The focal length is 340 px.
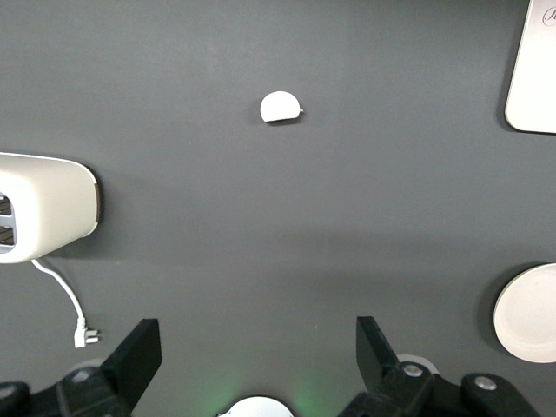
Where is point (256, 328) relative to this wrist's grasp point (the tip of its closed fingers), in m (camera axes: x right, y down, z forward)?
(-0.036, 0.163, 0.484)

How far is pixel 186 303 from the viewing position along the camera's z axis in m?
0.639

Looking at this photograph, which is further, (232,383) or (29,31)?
(232,383)

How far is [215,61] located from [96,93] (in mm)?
205

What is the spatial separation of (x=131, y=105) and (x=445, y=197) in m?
0.556

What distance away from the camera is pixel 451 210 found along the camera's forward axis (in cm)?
58.7

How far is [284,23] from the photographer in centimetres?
52.4

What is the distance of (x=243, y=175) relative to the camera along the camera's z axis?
22.87 inches

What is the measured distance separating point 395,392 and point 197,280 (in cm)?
56.9

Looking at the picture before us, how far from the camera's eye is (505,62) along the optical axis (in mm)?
529

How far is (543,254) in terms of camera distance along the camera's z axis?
0.602 metres

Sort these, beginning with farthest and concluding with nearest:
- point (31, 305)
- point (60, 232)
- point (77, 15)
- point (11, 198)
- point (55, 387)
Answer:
point (31, 305)
point (77, 15)
point (60, 232)
point (11, 198)
point (55, 387)

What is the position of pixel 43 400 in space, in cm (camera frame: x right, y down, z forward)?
(-7.4, 5.8, 10.4)

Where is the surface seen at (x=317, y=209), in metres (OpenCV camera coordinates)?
(0.064, -0.004, 0.591)

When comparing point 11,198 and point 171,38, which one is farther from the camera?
point 171,38

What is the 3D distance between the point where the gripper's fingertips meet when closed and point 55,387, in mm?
85

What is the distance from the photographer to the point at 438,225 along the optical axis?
1.947 feet

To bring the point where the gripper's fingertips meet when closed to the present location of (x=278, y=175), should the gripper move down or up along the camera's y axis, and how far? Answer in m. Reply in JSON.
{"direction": "up", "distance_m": 0.125}

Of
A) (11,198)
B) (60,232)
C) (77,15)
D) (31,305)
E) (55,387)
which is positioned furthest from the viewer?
(31,305)

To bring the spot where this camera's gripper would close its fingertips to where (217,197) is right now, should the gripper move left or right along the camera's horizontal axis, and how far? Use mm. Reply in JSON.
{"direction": "left", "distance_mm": 100}

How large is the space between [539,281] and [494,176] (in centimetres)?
21.5

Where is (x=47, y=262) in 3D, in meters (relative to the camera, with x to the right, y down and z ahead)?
(-0.437, 0.095, 0.625)

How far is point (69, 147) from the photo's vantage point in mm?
576

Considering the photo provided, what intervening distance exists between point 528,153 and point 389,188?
23.7 centimetres

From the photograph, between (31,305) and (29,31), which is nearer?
(29,31)

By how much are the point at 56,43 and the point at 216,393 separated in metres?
0.699

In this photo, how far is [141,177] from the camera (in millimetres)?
586
